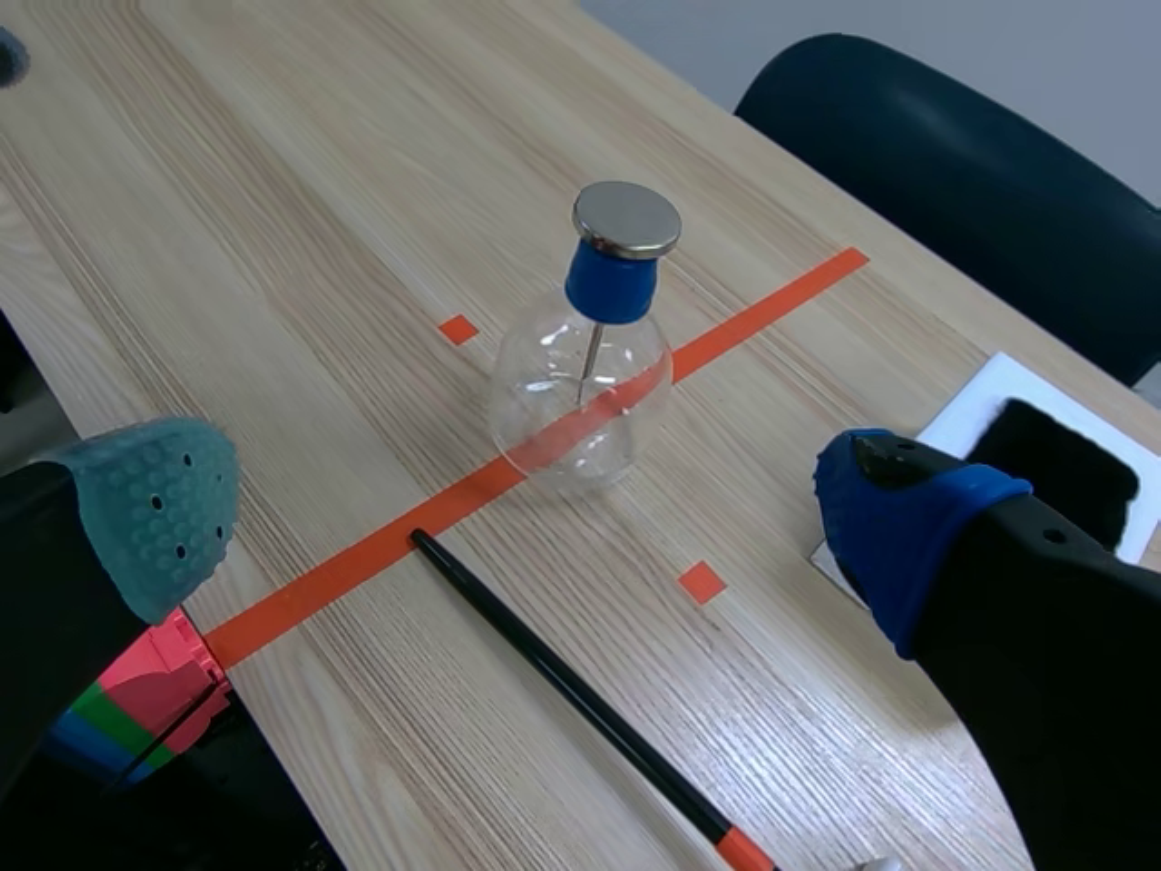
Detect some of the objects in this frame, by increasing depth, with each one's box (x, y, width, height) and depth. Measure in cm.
black stick: [410, 530, 323, 314], 28.6 cm
clear glass bottle: [490, 181, 190, 311], 33.3 cm
black fuzzy eraser: [967, 399, 174, 153], 35.4 cm
white paper sheet: [811, 354, 350, 247], 36.9 cm
dark chair: [737, 34, 424, 351], 61.6 cm

